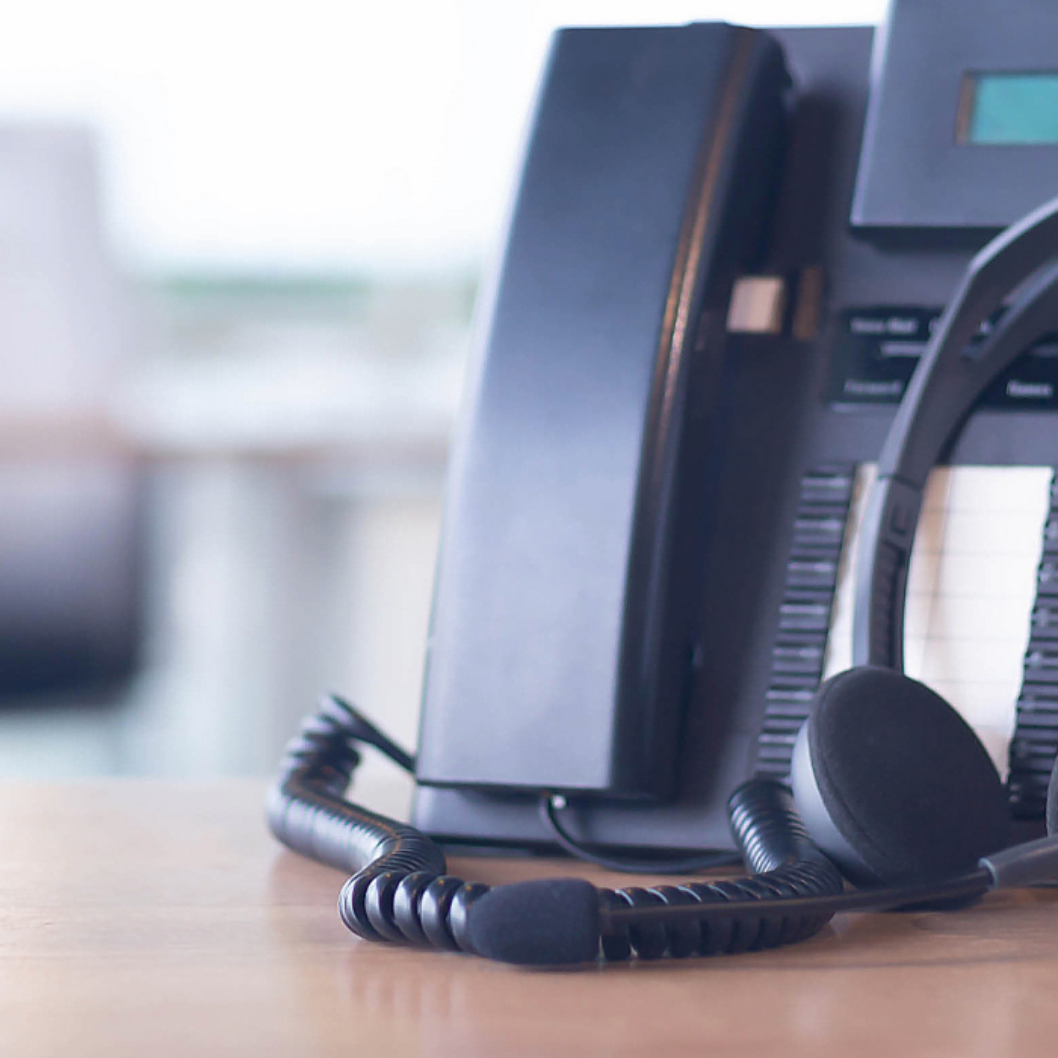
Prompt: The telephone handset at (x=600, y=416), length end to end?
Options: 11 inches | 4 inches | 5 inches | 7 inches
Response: 7 inches

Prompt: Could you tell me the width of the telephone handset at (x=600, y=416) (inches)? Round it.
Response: 2 inches.

